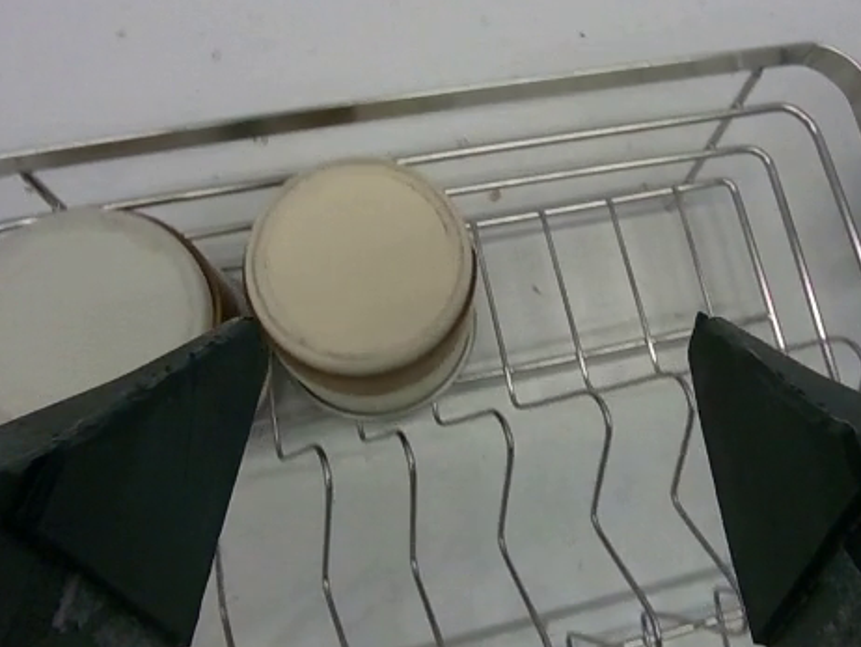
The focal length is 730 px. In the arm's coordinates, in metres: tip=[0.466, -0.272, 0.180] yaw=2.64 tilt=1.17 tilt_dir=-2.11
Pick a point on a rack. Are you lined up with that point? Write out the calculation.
Rack: pixel (519, 534)
Where the gripper would land, going straight down: (443, 437)
Gap right in the image ~ 0.031 m
Gap up in the image ~ -0.039 m
Image right, in the arm's axes = (cos(yaw), sin(yaw)) = (cos(2.64), sin(2.64)) = (-0.877, 0.481)
Image up, in the arm's axes = (-sin(yaw), cos(yaw)) = (-0.481, -0.877)
Move = gap right * image right + gap up * image up = 0.031 * (-0.877, 0.481) + (-0.039) * (-0.481, -0.877) = (-0.008, 0.049) m
Goal = tip + move = (0.466, -0.272) + (-0.008, 0.049) = (0.458, -0.223) m
Length of the move = sqrt((-0.008)**2 + 0.049**2) = 0.050 m
Lined up (within 0.02 m)? 0.050 >= 0.02, so no
